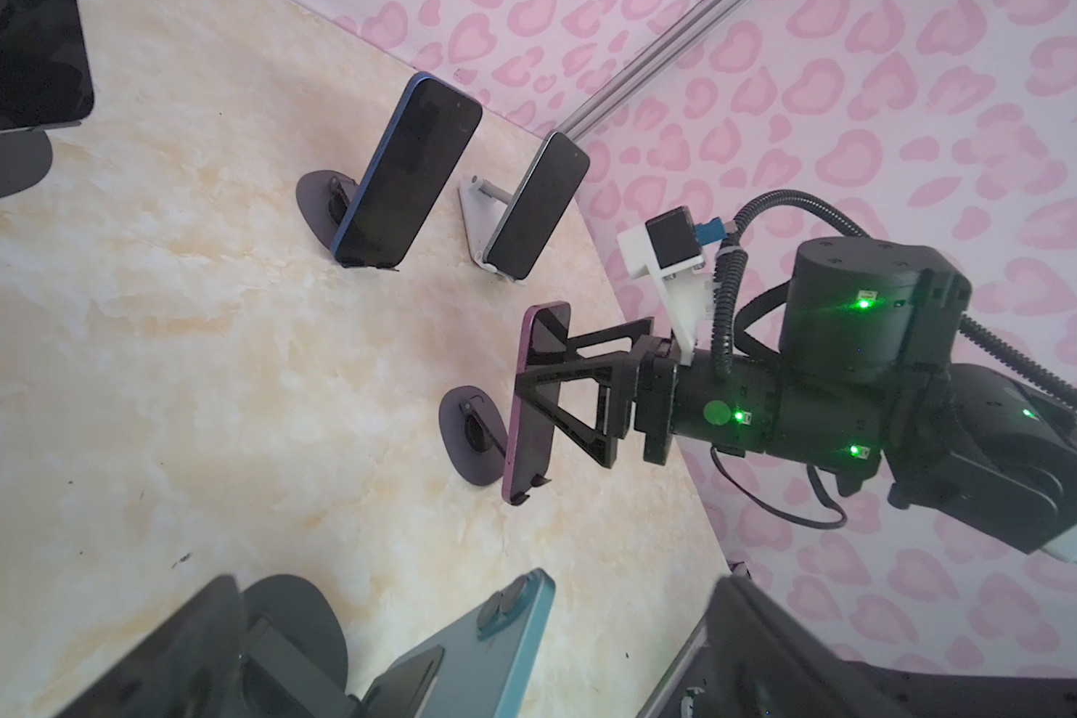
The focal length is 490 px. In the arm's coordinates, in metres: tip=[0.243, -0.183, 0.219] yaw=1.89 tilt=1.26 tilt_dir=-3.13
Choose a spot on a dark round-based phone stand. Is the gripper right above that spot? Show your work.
Dark round-based phone stand: pixel (469, 433)
Where the gripper would land: (133, 682)
Error right in the picture: about 0.193 m
Error up in the picture: about 0.175 m
Picture right, in the arm's axes = (cos(yaw), sin(yaw)) = (cos(1.89), sin(1.89)) = (-0.314, 0.949)
Picture up, in the arm's axes = (-sin(yaw), cos(yaw)) = (-0.949, -0.314)
Move = error right * picture right + error up * picture up = 0.193 * (-0.314, 0.949) + 0.175 * (-0.949, -0.314) = (-0.227, 0.128) m
Goal = tip + move = (0.243, -0.183) + (-0.227, 0.128) = (0.016, -0.055) m
Length of the move = sqrt((-0.227)^2 + 0.128^2) = 0.261 m
Lined up (within 0.02 m)? 0.261 >= 0.02, so no
